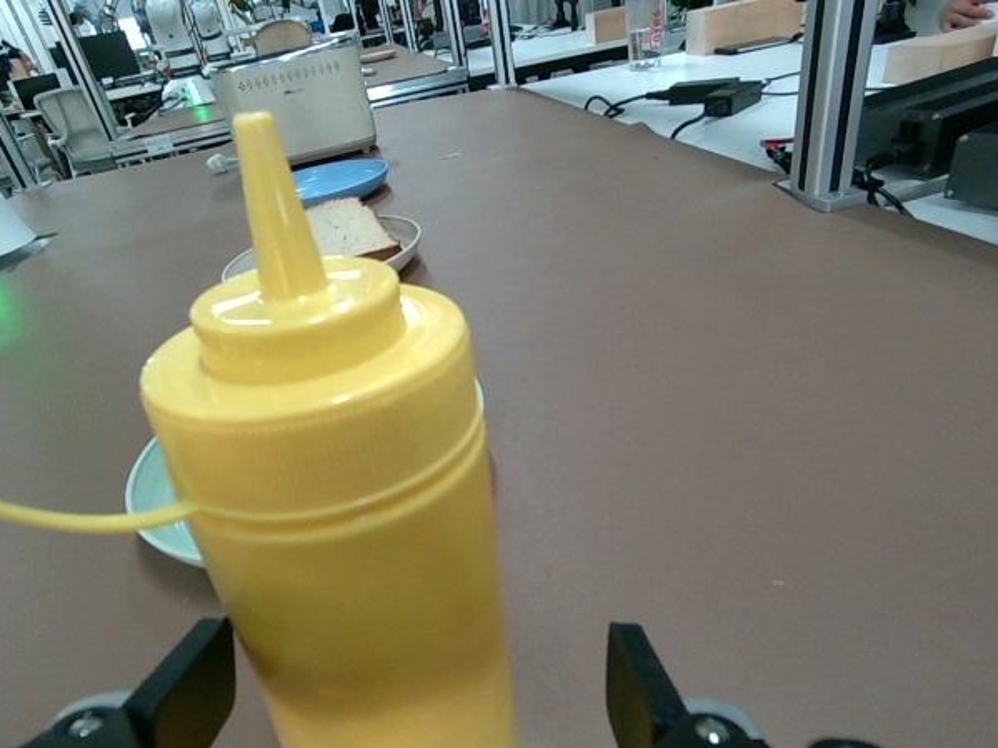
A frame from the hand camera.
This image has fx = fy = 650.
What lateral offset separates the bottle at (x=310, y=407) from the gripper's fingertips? 1.4 centimeters left
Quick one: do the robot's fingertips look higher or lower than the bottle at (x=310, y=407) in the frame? lower
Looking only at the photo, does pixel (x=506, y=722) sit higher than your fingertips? no
